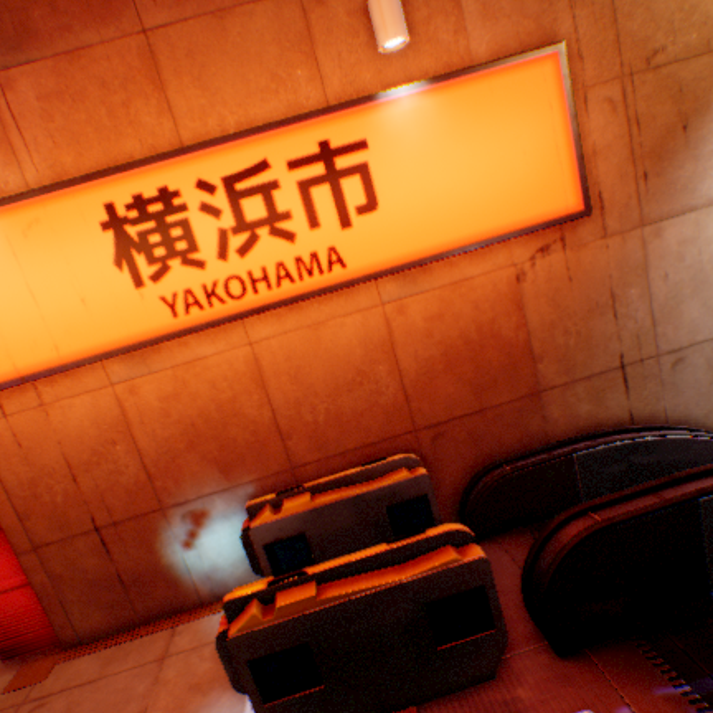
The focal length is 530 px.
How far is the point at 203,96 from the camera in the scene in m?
5.42

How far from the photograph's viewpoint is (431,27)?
5577mm

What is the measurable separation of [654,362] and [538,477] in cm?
204

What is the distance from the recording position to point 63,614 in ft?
19.2

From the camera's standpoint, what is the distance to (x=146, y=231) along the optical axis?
5317 millimetres

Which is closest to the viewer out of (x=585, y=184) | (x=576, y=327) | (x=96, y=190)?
(x=96, y=190)

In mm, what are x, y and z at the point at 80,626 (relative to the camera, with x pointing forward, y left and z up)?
(5901, 3247, -3187)

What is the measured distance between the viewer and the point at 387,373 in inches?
234

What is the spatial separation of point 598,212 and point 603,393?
6.72 feet

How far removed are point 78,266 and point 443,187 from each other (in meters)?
3.69

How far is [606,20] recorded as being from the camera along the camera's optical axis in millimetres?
5750

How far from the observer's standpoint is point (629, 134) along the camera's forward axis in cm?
591

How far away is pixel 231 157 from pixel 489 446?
4.14 metres

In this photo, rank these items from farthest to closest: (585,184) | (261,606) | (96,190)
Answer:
(585,184), (96,190), (261,606)

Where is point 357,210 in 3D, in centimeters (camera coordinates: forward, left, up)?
(551, -1, 143)

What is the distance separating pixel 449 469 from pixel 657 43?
4.97 m

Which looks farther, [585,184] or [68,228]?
[585,184]

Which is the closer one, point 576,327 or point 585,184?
point 585,184

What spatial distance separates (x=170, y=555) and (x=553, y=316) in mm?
5188

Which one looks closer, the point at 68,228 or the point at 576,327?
the point at 68,228

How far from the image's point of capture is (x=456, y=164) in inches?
219

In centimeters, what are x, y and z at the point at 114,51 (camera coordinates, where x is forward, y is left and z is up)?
(530, 225, 279)

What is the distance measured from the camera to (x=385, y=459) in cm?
561
